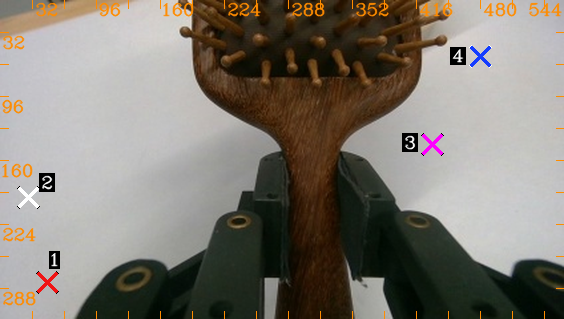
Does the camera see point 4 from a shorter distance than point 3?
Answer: Nope.
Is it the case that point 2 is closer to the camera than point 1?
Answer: Nope.
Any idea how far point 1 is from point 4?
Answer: 363 millimeters.
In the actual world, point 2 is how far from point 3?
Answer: 277 millimeters.
